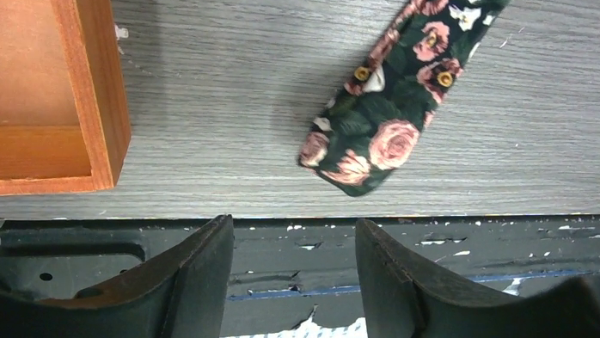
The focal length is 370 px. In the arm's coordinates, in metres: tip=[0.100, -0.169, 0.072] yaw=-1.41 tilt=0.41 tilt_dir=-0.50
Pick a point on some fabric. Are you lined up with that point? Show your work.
Fabric: at (368, 125)
Where the gripper would land: (264, 155)
Error right in the image ≈ 0.046 m
Error up in the image ≈ 0.023 m
Image right, in the arm's axes = (cos(yaw), sin(yaw)) = (cos(-1.41), sin(-1.41)) = (0.160, -0.987)
Image up, in the arm's axes = (-sin(yaw), cos(yaw)) = (0.987, 0.160)
Move = error right × image right + error up × image up = 0.046 × (0.160, -0.987) + 0.023 × (0.987, 0.160) = (0.030, -0.042) m
New position = tip + move = (0.100, -0.169) + (0.030, -0.042) = (0.130, -0.211) m
Length of the move = √(0.030² + (-0.042)²) = 0.052 m
Lined up (within 0.02 m)? 0.052 ≥ 0.02, so no
